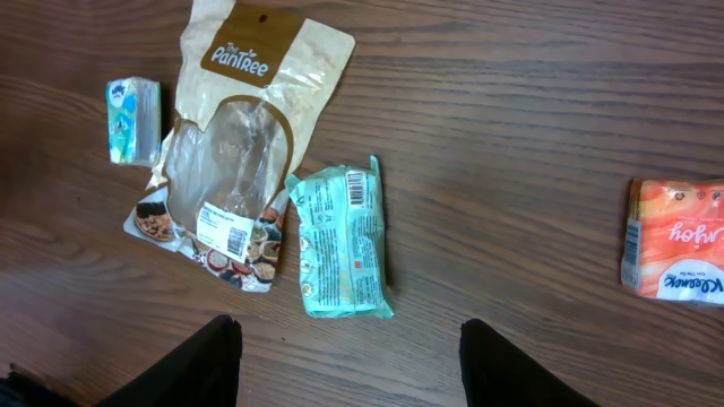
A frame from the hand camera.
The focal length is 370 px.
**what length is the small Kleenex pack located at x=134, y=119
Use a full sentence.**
Measured end to end, the small Kleenex pack located at x=134, y=119 is approximately 75 millimetres.

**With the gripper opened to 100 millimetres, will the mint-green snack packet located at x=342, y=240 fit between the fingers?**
yes

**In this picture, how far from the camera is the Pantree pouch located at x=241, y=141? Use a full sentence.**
The image puts the Pantree pouch located at x=241, y=141 at a depth of 291 millimetres.

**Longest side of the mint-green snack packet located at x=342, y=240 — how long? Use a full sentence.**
The estimate for the length of the mint-green snack packet located at x=342, y=240 is 118 millimetres.

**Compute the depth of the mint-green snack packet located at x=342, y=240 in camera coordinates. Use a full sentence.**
Measured from the camera, the mint-green snack packet located at x=342, y=240 is 289 millimetres away.

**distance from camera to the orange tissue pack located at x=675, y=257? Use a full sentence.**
From the lens, the orange tissue pack located at x=675, y=257 is about 221 millimetres away.

